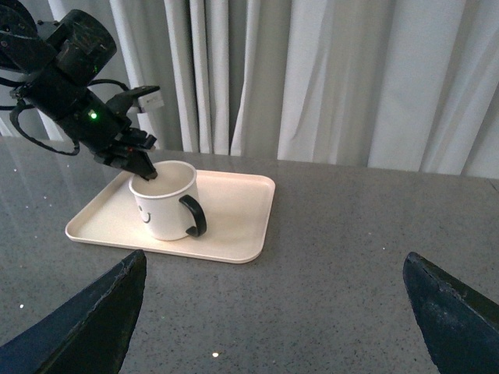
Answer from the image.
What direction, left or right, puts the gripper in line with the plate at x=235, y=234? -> left
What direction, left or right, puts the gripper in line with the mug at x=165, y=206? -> left
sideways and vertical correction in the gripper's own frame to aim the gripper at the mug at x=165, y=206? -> 12.2 centimetres to the left; 15.9 centimetres down
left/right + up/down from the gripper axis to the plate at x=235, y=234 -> 3.1 centimetres to the left; 22.5 centimetres down
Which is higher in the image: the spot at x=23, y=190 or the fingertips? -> the spot at x=23, y=190
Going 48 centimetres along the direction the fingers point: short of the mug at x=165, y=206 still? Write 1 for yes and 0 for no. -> 0
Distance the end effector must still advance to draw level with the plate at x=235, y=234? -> 29.9 centimetres
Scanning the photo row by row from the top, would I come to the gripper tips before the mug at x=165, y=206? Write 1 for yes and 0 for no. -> 0
